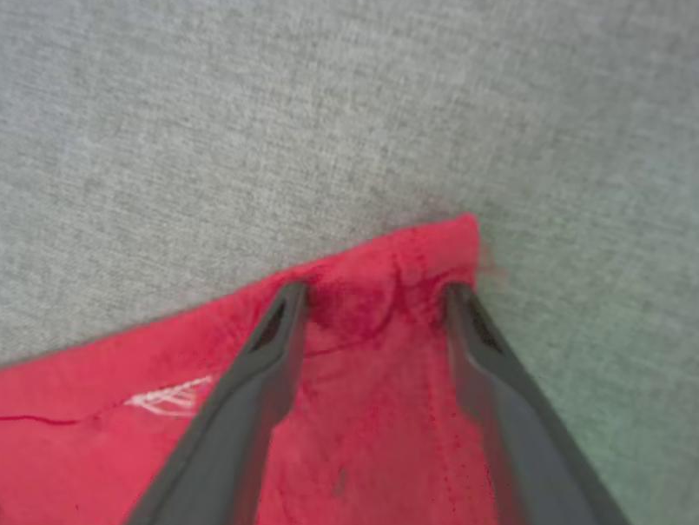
Measured in 3D, the distance from pixel (134, 23) to pixel (485, 62) is 7.6 cm.
The camera sees pixel (142, 270) at a depth of 10.5 cm.
The 3D distance between pixel (622, 72) and pixel (366, 450) comes to 9.9 cm.
Comparing how far pixel (366, 450) and pixel (622, 72) are from the camera, the farther is pixel (366, 450).
Pixel (436, 291) is at a depth of 9.5 cm.
